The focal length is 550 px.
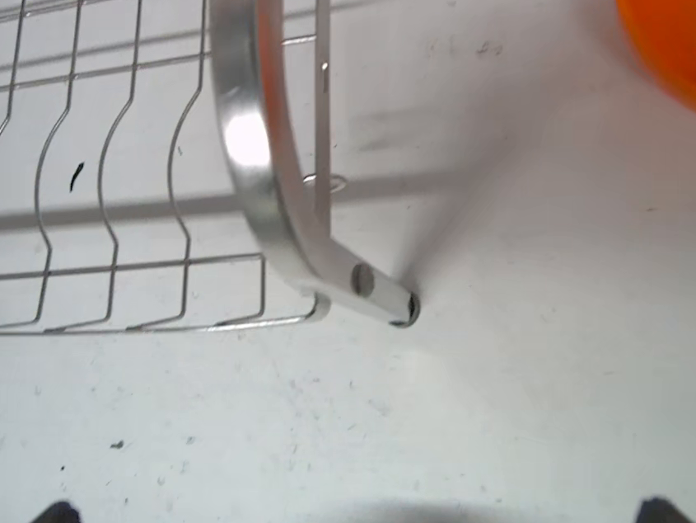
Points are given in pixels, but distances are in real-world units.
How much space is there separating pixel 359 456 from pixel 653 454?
0.374ft

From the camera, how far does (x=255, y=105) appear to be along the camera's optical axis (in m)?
0.111

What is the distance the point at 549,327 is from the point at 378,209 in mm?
87

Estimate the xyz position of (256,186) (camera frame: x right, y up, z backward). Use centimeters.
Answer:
(-1.9, 1.5, -11.8)

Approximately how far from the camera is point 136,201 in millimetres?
292

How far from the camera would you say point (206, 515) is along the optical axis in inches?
10.21

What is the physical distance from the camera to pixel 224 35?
111 mm

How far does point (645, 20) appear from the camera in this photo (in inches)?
7.37

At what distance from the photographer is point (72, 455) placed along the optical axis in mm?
284

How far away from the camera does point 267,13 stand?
0.370 ft

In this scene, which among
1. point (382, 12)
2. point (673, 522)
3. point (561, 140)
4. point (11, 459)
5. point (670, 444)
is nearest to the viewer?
point (673, 522)

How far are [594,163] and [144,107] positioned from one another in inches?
8.99

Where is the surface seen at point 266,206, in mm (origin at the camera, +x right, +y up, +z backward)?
(-18, 12, -120)

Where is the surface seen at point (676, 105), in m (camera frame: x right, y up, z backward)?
(0.137, 0.061, -0.223)

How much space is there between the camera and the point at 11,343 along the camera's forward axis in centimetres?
30.4

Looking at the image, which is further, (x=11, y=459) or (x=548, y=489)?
(x=11, y=459)

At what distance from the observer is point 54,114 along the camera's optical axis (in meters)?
0.316

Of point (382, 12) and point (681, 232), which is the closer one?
point (681, 232)

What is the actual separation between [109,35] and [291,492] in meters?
0.249

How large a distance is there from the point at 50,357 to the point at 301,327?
0.138 meters

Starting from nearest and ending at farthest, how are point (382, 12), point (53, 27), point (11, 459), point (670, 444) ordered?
1. point (670, 444)
2. point (382, 12)
3. point (11, 459)
4. point (53, 27)

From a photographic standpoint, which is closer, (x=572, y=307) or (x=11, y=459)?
(x=572, y=307)

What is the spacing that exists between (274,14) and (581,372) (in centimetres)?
17.6
